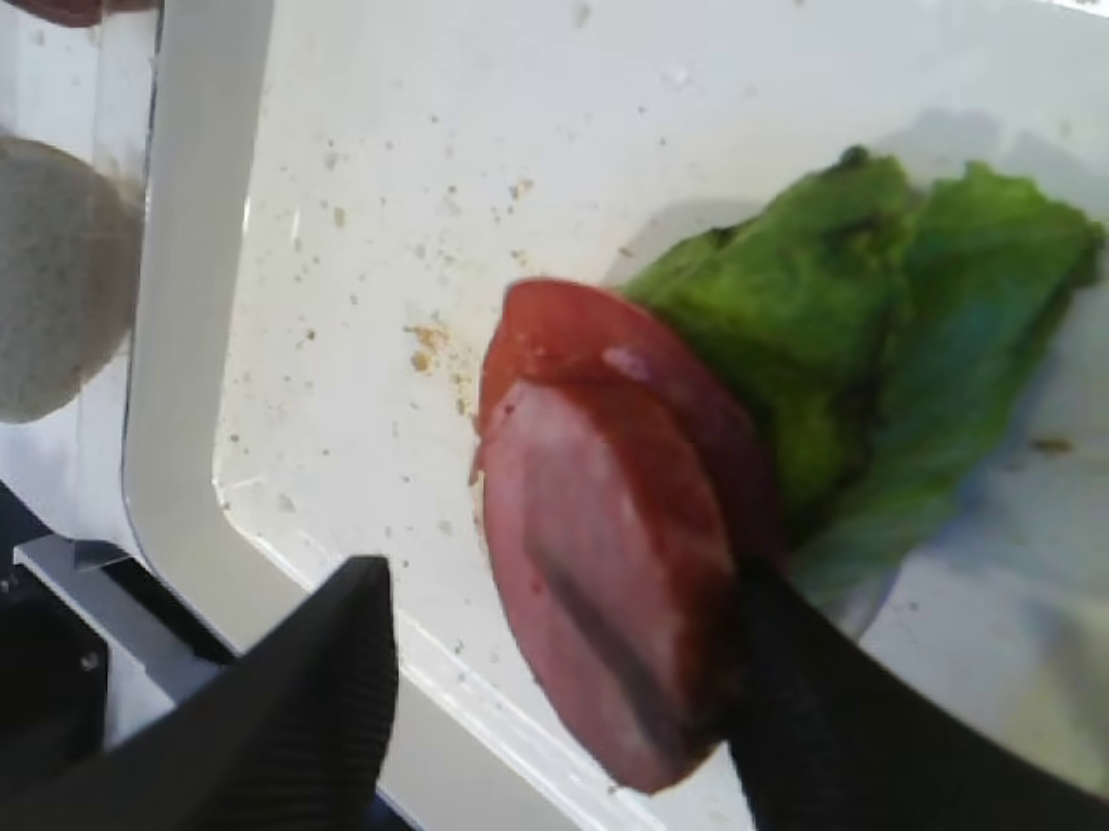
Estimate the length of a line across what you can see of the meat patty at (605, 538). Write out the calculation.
Real span ≈ 5.4 cm
Edges: (557, 384), (680, 778)
Apparent span = √((680 − 557)² + (778 − 384)²) = 413 px
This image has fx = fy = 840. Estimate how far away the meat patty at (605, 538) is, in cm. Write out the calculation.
Depth = focal length × real span ÷ apparent span = 840 × 5.4 ÷ 413 = 11.0 cm
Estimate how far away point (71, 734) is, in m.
0.406
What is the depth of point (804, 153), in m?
0.146
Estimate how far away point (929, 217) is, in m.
0.119
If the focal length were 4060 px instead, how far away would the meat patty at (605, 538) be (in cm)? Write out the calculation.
Depth = focal length × real span ÷ apparent span = 4060 × 5.4 ÷ 413 = 53.1 cm
